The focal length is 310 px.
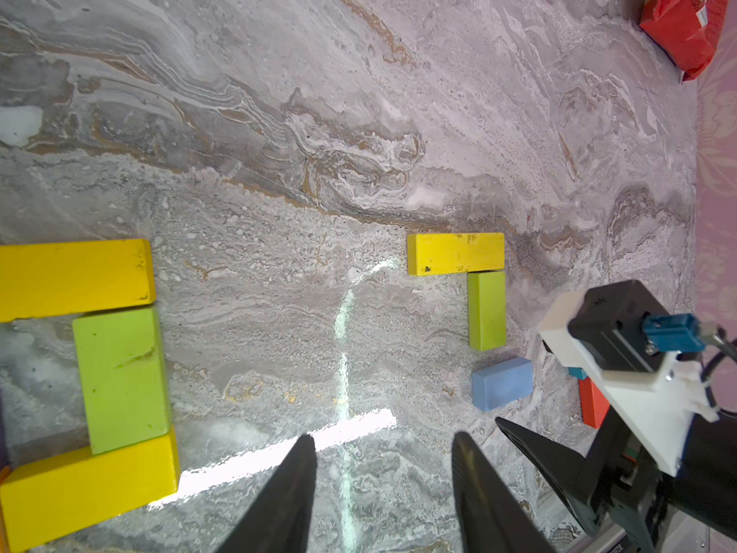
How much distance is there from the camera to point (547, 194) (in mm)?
299

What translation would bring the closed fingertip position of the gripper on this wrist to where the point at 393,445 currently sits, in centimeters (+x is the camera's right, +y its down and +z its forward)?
(1.4, 7.1, 14.1)

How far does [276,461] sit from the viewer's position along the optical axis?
200 millimetres

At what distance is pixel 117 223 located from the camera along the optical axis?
0.16 meters

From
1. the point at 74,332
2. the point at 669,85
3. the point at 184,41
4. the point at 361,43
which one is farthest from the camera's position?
the point at 669,85

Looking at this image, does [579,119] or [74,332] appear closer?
[74,332]

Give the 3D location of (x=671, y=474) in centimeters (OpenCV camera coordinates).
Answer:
(16.1, 9.8, 15.7)

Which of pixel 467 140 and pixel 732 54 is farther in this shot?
pixel 732 54

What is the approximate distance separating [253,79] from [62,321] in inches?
6.01

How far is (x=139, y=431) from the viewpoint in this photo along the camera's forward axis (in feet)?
0.52

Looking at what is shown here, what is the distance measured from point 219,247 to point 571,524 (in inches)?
17.66

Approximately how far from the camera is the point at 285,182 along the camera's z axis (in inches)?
7.66

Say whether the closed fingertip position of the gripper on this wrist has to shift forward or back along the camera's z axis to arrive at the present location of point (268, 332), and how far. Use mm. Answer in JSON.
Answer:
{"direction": "forward", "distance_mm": 99}

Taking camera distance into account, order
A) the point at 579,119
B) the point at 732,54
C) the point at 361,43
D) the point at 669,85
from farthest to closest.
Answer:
the point at 732,54 → the point at 669,85 → the point at 579,119 → the point at 361,43

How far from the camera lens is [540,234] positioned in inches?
11.72

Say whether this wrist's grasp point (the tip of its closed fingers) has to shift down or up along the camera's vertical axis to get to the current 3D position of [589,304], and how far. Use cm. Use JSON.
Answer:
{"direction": "up", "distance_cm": 3.6}

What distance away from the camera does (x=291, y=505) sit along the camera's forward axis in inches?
2.87

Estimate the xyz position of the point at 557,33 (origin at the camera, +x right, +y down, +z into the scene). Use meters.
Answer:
(0.188, -0.227, 0.295)

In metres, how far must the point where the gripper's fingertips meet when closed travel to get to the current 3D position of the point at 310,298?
0.12

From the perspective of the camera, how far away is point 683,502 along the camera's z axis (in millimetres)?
158

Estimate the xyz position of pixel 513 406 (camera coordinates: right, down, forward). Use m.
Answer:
(0.139, 0.116, 0.291)

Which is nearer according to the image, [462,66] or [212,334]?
[212,334]

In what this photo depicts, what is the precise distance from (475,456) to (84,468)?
0.17 meters

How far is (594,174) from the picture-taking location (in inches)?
13.05

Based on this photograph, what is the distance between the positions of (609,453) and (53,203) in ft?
1.04

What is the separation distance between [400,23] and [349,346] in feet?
0.73

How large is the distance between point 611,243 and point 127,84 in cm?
45.6
